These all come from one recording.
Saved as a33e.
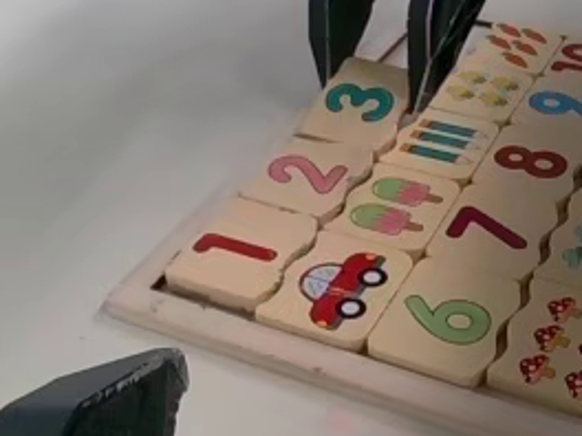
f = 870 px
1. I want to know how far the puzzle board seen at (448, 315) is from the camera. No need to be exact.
Roughly 0.20 meters.
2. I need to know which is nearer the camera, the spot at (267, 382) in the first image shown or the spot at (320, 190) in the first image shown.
The spot at (267, 382) in the first image shown.
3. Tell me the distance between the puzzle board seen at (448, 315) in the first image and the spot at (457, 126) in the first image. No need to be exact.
Roughly 0.09 meters.
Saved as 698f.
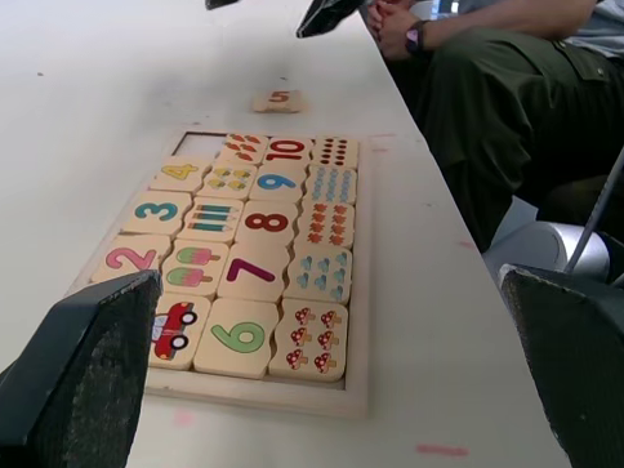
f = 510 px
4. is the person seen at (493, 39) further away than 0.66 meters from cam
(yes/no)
Yes.
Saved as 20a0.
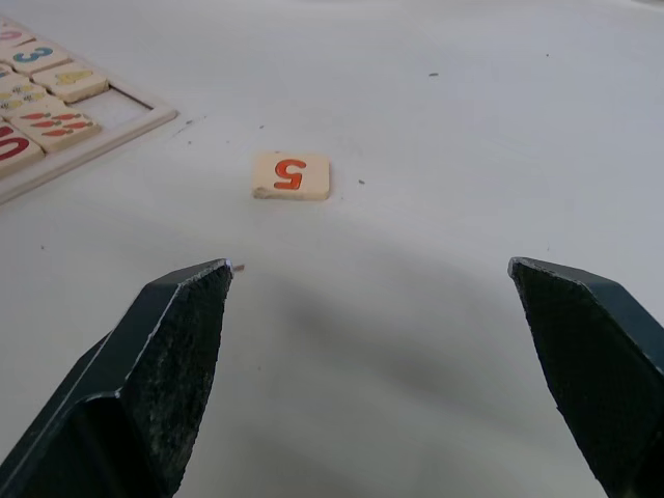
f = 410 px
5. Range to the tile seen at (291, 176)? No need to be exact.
Roughly 0.18 meters.
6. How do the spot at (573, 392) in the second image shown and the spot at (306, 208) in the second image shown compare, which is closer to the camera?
The spot at (573, 392) in the second image shown.
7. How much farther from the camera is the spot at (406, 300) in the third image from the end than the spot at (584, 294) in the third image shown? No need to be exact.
0.14 meters.
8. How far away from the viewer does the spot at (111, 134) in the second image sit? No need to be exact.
Roughly 0.34 meters.
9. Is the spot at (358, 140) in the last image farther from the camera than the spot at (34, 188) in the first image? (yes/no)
No.
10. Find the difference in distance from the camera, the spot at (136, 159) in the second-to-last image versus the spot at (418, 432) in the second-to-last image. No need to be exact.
Roughly 0.14 meters.
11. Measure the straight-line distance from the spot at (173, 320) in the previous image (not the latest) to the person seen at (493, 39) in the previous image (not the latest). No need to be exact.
Roughly 0.83 meters.
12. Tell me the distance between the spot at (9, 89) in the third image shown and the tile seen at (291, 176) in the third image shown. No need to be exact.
Roughly 0.17 meters.
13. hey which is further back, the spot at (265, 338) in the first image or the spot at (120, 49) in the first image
The spot at (120, 49) in the first image.
